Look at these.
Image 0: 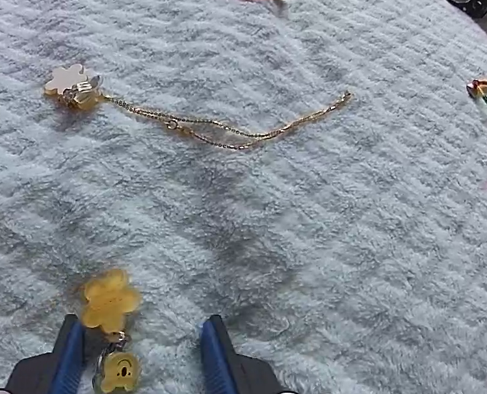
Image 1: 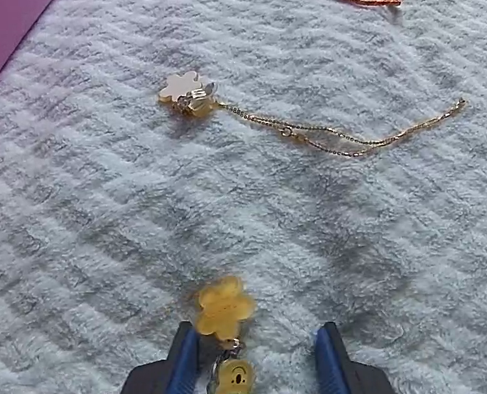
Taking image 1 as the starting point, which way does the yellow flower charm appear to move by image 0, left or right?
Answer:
Left
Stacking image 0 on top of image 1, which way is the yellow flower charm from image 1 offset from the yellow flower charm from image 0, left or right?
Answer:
Right
